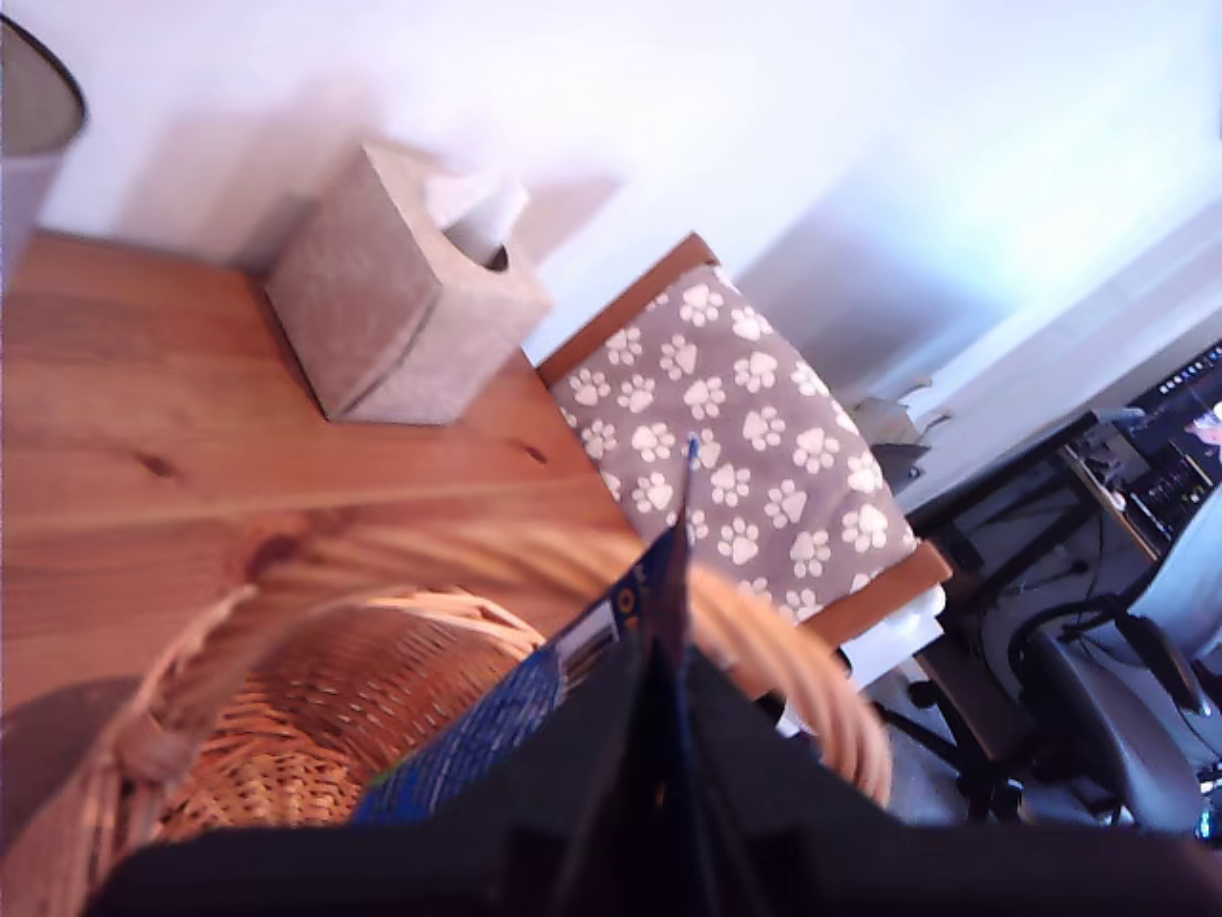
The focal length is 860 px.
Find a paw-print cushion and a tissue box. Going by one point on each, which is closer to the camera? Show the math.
Paw-print cushion: at (795, 516), depth ≈ 62.1 cm
Tissue box: at (401, 325), depth ≈ 47.8 cm
Comparison: 47.8 < 62.1
Closer to the camera: tissue box
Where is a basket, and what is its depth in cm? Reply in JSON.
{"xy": [298, 688], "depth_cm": 35.3}
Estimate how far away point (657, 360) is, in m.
0.676
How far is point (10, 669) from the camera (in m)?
0.316
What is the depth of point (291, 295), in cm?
53.5
